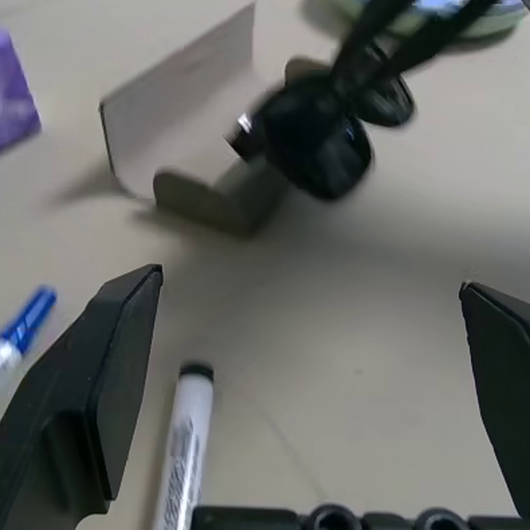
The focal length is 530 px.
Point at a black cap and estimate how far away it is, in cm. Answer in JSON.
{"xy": [201, 369], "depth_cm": 20.6}
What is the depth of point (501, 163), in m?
0.324
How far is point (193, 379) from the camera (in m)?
0.202
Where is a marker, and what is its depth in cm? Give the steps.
Position in the image: (192, 403)
Edge pixels: (163, 471), (200, 478)
Span in the image = √((200 - 163)² + (478 - 471)²) = 38 px
Physical span ≈ 1.3 cm
Depth = focal length · physical span / span in the image = 530 · 1.3 / 38 = 18.1 cm
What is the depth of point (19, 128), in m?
0.322
